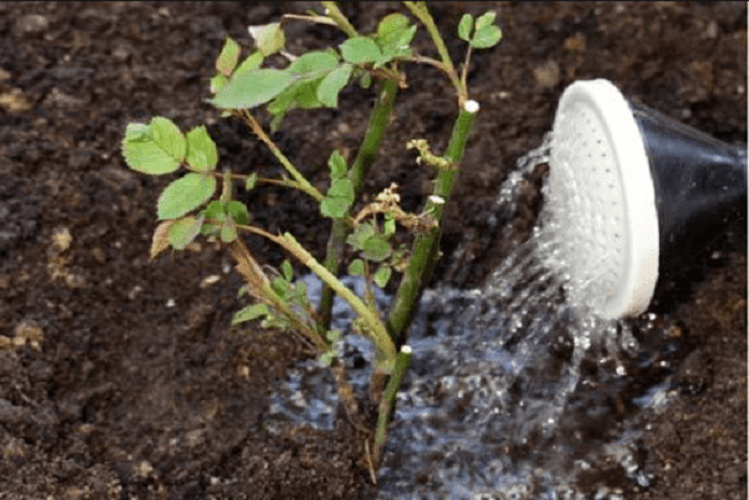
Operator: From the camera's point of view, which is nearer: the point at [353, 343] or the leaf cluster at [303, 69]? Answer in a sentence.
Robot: Between the point at [353, 343] and the leaf cluster at [303, 69], the one closer to the camera is the leaf cluster at [303, 69].
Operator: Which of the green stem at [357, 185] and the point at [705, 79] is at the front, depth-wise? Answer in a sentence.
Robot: Of the green stem at [357, 185] and the point at [705, 79], the camera is closer to the green stem at [357, 185].
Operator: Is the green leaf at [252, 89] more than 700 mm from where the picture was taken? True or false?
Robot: true
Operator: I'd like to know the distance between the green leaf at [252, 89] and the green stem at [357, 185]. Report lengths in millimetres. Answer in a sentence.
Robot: The green leaf at [252, 89] and the green stem at [357, 185] are 135 mm apart.
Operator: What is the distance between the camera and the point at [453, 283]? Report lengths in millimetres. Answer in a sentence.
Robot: Looking through the camera, the point at [453, 283] is about 1137 mm away.
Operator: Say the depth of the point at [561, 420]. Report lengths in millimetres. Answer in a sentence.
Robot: The point at [561, 420] sits 1093 mm from the camera.
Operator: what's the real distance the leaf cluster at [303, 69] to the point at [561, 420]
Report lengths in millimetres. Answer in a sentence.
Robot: Between the leaf cluster at [303, 69] and the point at [561, 420], the distance is 324 mm.
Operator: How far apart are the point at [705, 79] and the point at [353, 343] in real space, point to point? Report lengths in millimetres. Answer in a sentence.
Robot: The estimated distance from the point at [353, 343] to the point at [705, 79] is 291 mm.
